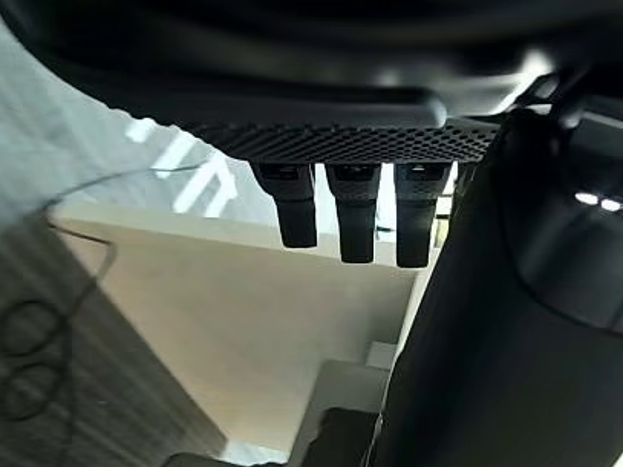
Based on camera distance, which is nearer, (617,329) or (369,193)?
(617,329)

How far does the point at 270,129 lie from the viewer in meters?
0.083

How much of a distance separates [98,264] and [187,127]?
3.492 ft

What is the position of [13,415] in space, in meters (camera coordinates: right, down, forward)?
(-0.555, 0.346, 0.966)

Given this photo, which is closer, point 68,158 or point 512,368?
point 512,368

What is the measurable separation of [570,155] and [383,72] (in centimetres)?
2.4

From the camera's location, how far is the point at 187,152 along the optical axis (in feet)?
4.519

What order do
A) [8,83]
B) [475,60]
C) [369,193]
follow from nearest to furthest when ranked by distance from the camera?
[475,60]
[369,193]
[8,83]

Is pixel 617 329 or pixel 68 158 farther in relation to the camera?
pixel 68 158

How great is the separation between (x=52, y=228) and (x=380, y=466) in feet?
3.426

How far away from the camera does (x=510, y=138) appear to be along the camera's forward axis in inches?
2.28

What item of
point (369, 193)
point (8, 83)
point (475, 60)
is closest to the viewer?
point (475, 60)

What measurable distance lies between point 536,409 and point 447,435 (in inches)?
0.55

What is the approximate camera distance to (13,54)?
875 millimetres

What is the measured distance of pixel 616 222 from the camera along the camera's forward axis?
0.048 metres

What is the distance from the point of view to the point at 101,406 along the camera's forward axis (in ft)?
3.903

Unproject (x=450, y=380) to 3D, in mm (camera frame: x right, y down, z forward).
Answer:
(20, 21, 64)

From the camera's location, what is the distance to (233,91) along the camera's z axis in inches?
2.31

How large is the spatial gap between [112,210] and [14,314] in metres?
0.256

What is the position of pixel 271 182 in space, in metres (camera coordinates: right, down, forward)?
(-0.012, -0.016, 0.152)

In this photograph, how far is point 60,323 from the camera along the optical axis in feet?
3.410

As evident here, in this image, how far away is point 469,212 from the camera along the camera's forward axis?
6.1 centimetres
